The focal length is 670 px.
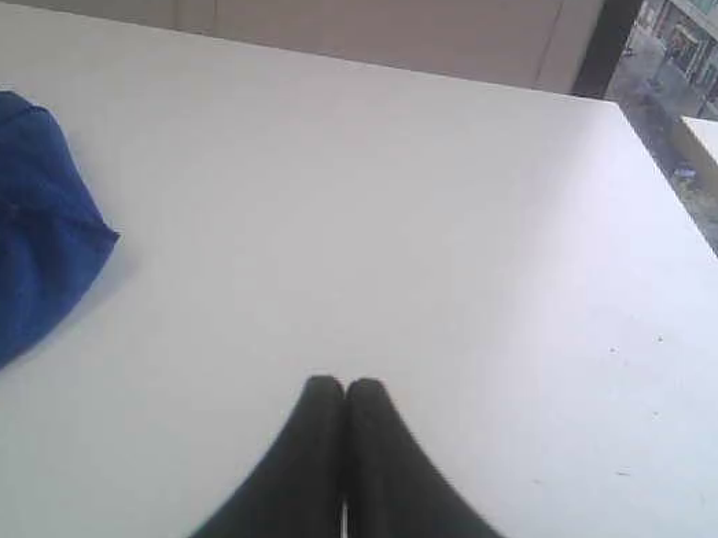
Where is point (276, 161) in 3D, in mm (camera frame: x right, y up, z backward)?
(-63, 82, -511)

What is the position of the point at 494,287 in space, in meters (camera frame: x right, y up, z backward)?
(0.084, -0.011, -0.421)

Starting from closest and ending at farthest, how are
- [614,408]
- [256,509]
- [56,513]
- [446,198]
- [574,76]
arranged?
[256,509] → [56,513] → [614,408] → [446,198] → [574,76]

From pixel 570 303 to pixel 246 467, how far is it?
0.226 m

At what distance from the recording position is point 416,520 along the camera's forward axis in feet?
0.247

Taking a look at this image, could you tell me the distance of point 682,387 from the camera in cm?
37.2

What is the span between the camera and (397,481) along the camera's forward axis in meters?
0.084

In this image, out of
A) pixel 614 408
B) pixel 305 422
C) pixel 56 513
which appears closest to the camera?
pixel 305 422

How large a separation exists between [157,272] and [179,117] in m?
0.208

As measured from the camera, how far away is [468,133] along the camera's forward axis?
596 mm

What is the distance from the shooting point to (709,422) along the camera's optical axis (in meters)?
0.354

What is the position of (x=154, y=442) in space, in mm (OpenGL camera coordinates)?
(-89, -76, -296)

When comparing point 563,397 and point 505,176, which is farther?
point 505,176

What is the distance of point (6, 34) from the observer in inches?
25.11

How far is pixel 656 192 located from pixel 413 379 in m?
0.315

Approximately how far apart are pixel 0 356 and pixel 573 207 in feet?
1.292

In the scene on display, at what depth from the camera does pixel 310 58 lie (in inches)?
27.46

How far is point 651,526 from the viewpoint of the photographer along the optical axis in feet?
0.980

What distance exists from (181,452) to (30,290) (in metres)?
0.121

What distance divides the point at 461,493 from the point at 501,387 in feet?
0.233

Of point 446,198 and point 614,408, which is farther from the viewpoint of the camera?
point 446,198

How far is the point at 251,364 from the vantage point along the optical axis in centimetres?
34.0

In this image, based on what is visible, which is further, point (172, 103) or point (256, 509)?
point (172, 103)
